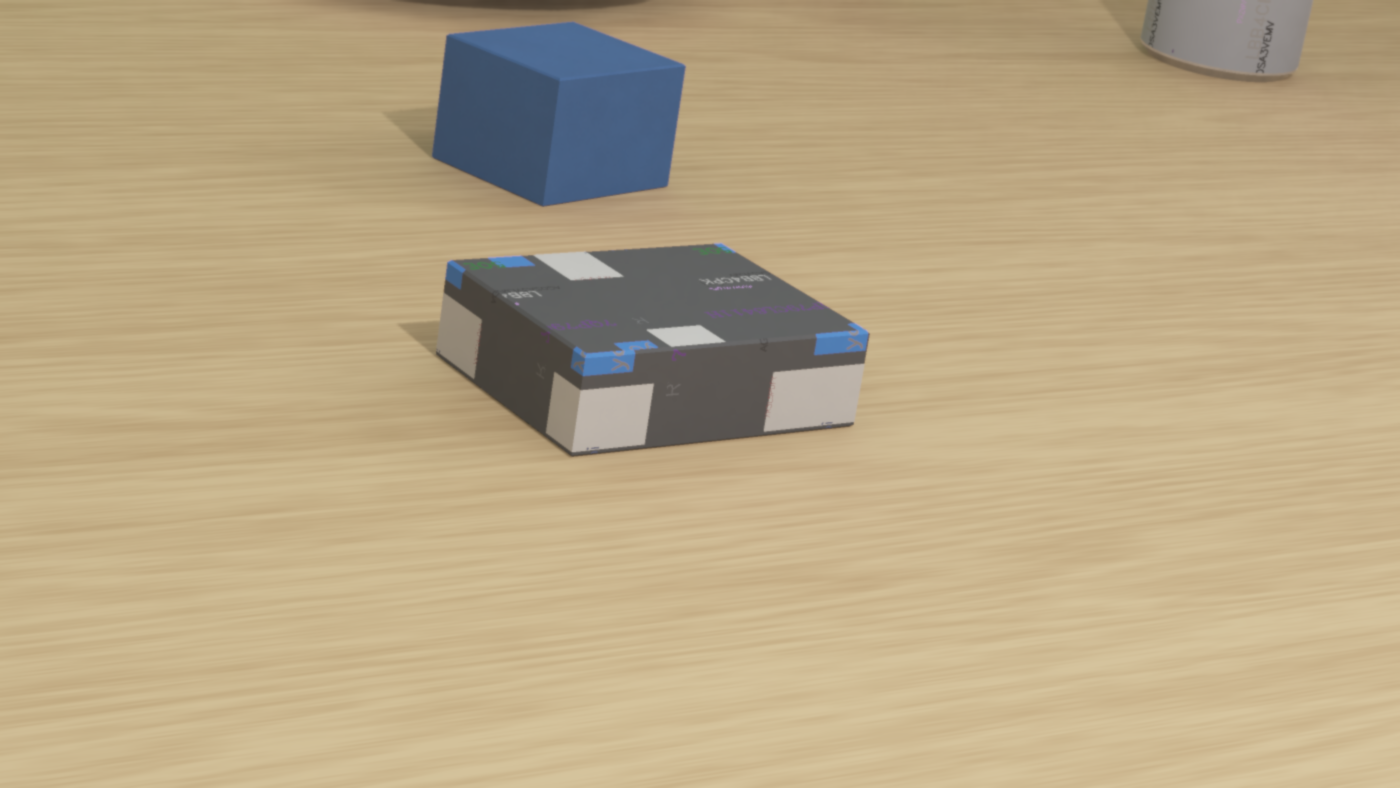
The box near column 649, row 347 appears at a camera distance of 28.0 inches.
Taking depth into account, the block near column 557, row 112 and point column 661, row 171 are 2.2 inches apart.
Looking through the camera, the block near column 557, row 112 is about 34.8 inches away.
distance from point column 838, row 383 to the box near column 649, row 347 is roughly 2.4 inches
